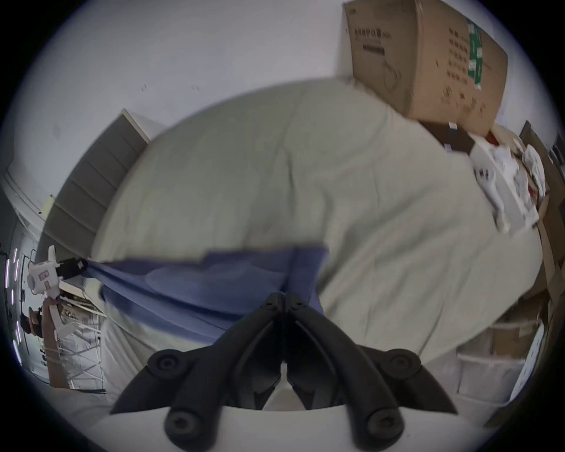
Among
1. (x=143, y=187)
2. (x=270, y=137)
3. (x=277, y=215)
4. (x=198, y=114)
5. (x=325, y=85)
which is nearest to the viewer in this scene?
(x=277, y=215)

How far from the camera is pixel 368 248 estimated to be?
0.228m

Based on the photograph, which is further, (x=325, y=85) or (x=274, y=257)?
(x=325, y=85)

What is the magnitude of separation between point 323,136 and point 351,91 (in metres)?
0.411

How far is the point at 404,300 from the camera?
180 mm

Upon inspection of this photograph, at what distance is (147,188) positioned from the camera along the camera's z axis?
1.616 ft

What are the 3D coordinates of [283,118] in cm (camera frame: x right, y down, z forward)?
(0.5, -34.9, 46.7)

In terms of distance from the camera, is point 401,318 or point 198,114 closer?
point 401,318

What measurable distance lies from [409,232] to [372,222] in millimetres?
68

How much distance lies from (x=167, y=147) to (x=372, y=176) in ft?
2.825

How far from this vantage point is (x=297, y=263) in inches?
9.10

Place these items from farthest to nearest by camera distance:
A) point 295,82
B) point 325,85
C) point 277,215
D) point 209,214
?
point 295,82 → point 325,85 → point 209,214 → point 277,215

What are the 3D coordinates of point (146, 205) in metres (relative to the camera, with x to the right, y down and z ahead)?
(-0.453, -0.069, 0.435)

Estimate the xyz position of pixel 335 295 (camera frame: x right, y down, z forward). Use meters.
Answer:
(0.073, 0.095, 0.211)

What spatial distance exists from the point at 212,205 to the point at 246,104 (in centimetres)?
58.7

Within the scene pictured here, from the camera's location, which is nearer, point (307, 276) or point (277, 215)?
point (307, 276)

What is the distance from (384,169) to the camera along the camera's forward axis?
290 millimetres

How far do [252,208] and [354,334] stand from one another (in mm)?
269

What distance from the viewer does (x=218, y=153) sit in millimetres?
445

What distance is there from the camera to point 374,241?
0.231 metres

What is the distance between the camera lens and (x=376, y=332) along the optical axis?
172 millimetres

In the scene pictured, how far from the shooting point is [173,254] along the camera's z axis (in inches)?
12.21
